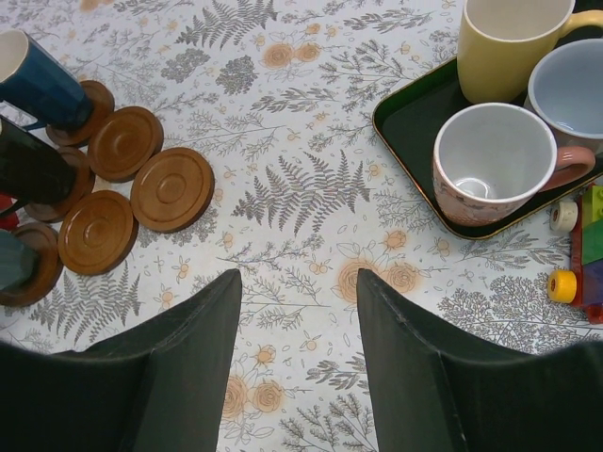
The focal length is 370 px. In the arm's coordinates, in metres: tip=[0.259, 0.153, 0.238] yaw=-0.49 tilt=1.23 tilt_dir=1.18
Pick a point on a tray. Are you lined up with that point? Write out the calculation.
Tray: pixel (409, 118)
Going straight down, the gripper lands at: (361, 327)
Gap right in the picture ≈ 0.063 m
Gap up in the picture ≈ 0.220 m
Picture right, in the arm's axes = (cos(yaw), sin(yaw)) = (cos(-0.49), sin(-0.49)) = (0.882, -0.471)
Picture up, in the arm's axes = (-sin(yaw), cos(yaw)) = (0.471, 0.882)
Move = gap right × picture right + gap up × picture up = 0.063 × (0.882, -0.471) + 0.220 × (0.471, 0.882) = (0.159, 0.164) m
Target = tip + move = (0.259, 0.153) + (0.159, 0.164) = (0.418, 0.317) m
Length of the move = √(0.159² + 0.164²) = 0.228 m
Lined up (within 0.02 m)? 0.228 ≥ 0.02, so no
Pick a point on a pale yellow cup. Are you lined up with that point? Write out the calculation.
Pale yellow cup: pixel (491, 77)
Going straight down, the gripper lands at: (361, 327)
Gap right in the picture ≈ 0.134 m
Gap up in the picture ≈ 0.211 m
Picture right, in the arm's axes = (cos(yaw), sin(yaw)) = (cos(-0.49), sin(-0.49)) = (0.882, -0.471)
Picture up, in the arm's axes = (-sin(yaw), cos(yaw)) = (0.471, 0.882)
Move = gap right × picture right + gap up × picture up = 0.134 × (0.882, -0.471) + 0.211 × (0.471, 0.882) = (0.218, 0.123) m
Target = tip + move = (0.259, 0.153) + (0.218, 0.123) = (0.477, 0.276) m
Length of the move = √(0.218² + 0.123²) = 0.250 m
Lined up (within 0.02 m)? 0.250 ≥ 0.02, so no
